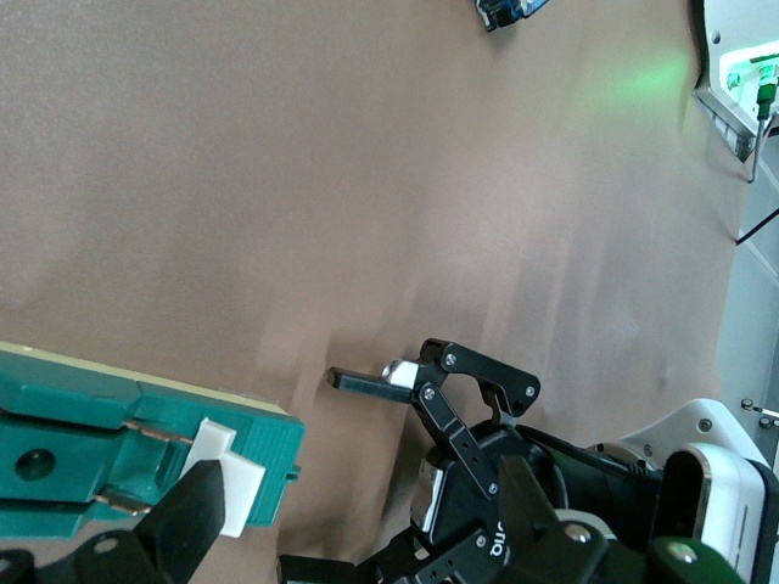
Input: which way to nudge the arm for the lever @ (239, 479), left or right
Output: Left.
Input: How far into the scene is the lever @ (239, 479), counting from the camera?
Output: About 6.5 in.
